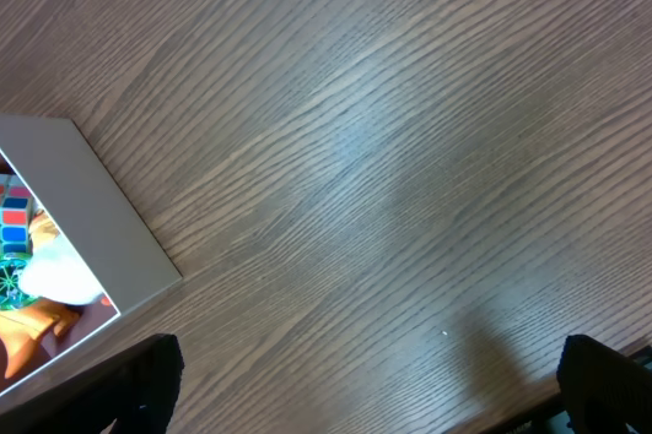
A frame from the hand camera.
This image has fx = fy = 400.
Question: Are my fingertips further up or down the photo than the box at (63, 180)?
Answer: The fingertips are further down in the photo.

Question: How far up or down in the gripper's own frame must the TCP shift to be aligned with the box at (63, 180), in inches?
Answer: The gripper should go 1.7 inches down.

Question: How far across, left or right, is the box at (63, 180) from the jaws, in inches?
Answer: Best guess: 10.1 inches left.

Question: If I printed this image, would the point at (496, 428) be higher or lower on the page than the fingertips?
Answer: In the image, the point at (496, 428) appears lower than the fingertips.

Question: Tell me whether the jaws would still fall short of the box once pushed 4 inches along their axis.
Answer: yes

